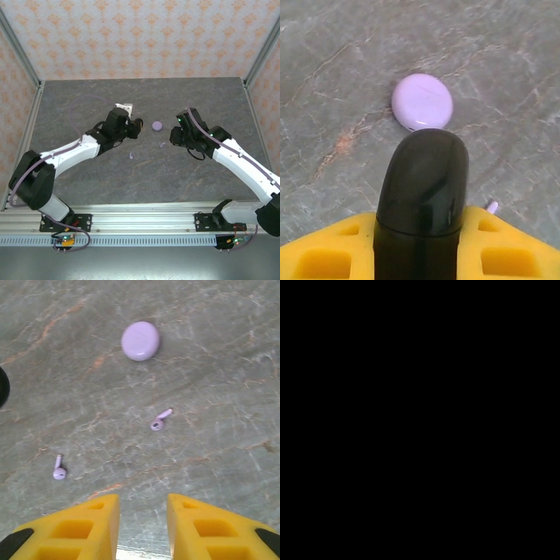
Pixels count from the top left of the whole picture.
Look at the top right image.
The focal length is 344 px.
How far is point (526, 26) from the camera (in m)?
0.373
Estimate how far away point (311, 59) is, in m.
0.267
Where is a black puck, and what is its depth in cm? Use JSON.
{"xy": [423, 182], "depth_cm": 7.5}
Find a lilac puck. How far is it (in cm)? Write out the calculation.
Position in the image: (422, 102)
Endpoints: (392, 102), (453, 102)
Size in pixels = 453 − 392 = 61 px
Physical size ≈ 4.9 cm
Depth = focal length × physical size ÷ size in pixels = 344 × 4.9 ÷ 61 = 27.6 cm
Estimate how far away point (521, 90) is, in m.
0.332
